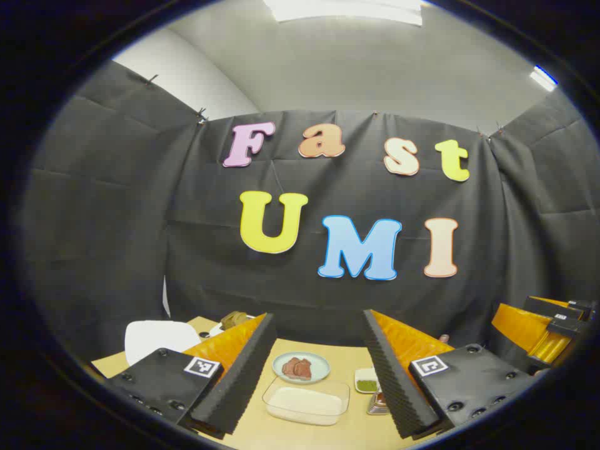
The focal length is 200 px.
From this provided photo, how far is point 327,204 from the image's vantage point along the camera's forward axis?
93.1 cm

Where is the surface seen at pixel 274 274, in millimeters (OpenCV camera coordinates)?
(-130, 272, 945)

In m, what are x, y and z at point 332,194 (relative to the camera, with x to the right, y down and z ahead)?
(0.152, -0.168, 0.932)

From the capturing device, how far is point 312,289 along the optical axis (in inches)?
35.64

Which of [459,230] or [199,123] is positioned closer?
[459,230]

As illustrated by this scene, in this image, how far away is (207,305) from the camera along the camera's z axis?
0.975m

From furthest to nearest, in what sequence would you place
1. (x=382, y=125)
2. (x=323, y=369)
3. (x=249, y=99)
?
1. (x=249, y=99)
2. (x=382, y=125)
3. (x=323, y=369)

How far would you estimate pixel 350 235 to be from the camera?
88.9 centimetres

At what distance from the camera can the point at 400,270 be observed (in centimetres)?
81.6

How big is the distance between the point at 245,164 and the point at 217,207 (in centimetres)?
31.5

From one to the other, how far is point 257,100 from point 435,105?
2.442 meters

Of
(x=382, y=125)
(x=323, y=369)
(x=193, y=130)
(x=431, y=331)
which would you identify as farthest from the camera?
(x=193, y=130)

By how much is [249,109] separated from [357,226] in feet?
8.478

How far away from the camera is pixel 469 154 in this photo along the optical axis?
713mm

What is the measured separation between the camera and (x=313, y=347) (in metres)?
0.738

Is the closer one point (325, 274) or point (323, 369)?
point (323, 369)

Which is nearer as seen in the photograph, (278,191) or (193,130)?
(278,191)

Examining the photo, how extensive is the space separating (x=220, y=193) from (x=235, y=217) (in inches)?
7.63

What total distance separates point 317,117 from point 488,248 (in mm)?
1215

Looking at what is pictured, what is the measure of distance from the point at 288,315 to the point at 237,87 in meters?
2.984

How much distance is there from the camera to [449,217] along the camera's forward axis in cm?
75.7

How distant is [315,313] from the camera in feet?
2.921

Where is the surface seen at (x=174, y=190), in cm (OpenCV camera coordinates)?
(-81.3, -24.9, 109.0)
